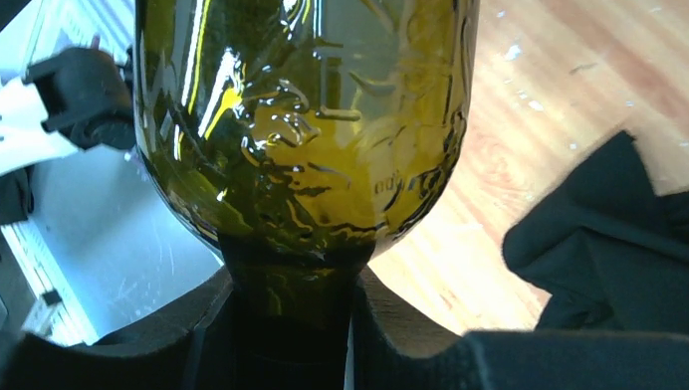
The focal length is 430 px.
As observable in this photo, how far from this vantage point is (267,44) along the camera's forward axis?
0.076 metres

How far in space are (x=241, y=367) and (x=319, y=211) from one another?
0.050 m

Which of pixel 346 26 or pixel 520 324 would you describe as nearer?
pixel 346 26

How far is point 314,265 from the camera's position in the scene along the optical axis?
0.093m

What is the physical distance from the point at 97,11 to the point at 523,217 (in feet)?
1.840

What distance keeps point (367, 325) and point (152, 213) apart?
0.527 meters

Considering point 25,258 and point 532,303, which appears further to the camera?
point 25,258

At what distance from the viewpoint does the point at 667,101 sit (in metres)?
0.279

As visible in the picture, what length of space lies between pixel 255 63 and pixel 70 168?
2.262ft

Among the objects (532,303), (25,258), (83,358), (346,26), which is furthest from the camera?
(25,258)

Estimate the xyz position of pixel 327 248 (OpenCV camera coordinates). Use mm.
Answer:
(-4, 11, 90)

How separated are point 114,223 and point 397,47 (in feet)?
2.029

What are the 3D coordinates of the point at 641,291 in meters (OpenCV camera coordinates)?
(0.166, 0.054, 0.249)

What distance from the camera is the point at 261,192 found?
8.4 cm

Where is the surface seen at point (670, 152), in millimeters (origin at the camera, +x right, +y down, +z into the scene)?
(204, -27, 282)

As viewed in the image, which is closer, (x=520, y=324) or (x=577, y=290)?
(x=577, y=290)

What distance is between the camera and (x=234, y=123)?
80 millimetres

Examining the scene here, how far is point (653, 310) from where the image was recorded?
244 mm

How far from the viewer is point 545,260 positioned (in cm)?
30.6

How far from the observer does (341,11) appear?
0.245 ft

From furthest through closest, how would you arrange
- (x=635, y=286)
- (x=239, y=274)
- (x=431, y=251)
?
(x=431, y=251)
(x=635, y=286)
(x=239, y=274)

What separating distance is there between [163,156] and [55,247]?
765 mm

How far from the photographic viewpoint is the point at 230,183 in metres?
0.084
